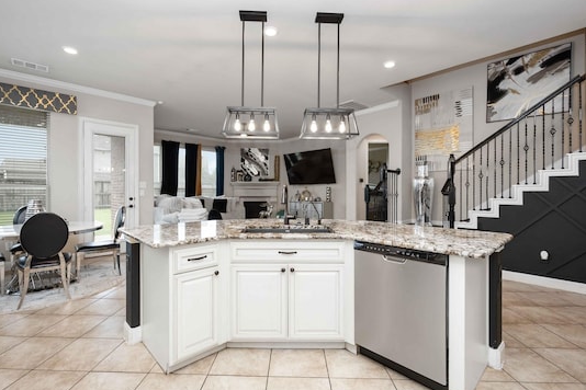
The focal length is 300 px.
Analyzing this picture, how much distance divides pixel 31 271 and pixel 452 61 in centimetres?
536

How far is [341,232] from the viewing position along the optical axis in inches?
88.6

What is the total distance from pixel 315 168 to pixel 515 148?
467 centimetres

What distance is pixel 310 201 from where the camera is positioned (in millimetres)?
8075

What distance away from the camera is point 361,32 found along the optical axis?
9.83 ft

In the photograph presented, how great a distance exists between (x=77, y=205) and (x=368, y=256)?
4719 mm

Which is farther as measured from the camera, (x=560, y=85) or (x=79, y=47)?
(x=560, y=85)

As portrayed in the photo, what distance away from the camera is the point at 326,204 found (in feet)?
26.2

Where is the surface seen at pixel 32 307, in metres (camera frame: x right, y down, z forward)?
(-2.66, 1.15, 3.03)

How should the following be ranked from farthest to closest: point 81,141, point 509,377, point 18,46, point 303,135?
point 81,141 > point 18,46 > point 303,135 > point 509,377

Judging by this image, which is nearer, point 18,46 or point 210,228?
point 210,228

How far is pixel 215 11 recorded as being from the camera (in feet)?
8.64

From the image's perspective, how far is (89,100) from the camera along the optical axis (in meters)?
4.78

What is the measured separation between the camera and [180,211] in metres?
4.86

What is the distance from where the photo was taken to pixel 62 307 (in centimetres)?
305

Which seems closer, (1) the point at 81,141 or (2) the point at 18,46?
(2) the point at 18,46

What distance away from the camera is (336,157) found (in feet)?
26.3

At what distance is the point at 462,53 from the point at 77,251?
531cm

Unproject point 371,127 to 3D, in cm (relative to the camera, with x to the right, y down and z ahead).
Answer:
(157, -135, 591)

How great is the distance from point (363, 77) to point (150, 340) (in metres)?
4.02

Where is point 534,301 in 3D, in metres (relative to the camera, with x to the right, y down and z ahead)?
(2.60, 1.15, 3.21)

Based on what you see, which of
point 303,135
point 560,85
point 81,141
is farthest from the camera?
point 81,141

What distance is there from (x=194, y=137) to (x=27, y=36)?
215 inches
